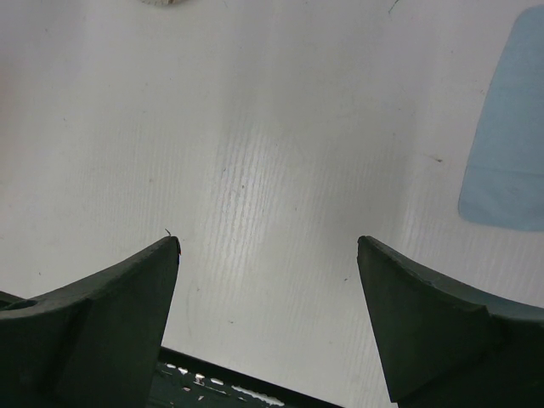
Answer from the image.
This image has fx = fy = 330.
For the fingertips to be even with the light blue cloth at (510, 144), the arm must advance 0.085 meters.
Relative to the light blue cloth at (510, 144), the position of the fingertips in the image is lower.
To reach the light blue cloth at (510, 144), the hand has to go right.
